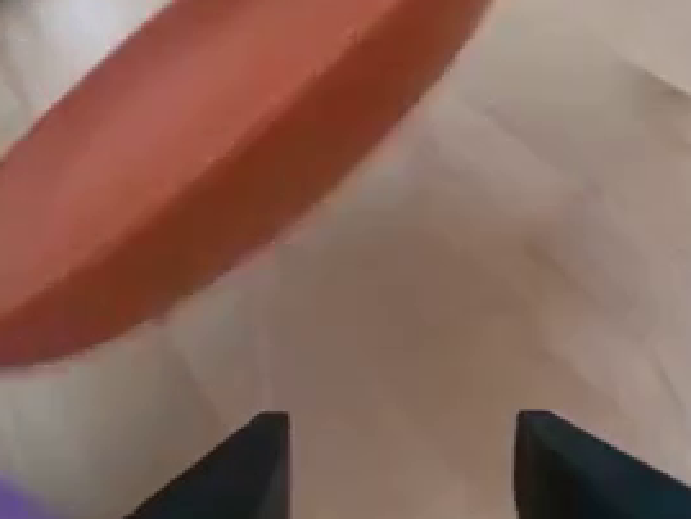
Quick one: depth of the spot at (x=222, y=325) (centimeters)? I'd estimate 29.4 cm.
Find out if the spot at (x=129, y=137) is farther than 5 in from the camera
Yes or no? yes
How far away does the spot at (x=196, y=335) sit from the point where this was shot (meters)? Estimated at 0.296 m.
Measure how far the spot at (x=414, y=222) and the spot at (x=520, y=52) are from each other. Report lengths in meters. Roughly 0.082 m.
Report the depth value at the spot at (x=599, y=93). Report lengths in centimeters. Depth: 29.5 cm.
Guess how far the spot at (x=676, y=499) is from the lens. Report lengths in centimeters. I'd estimate 7.8 cm.
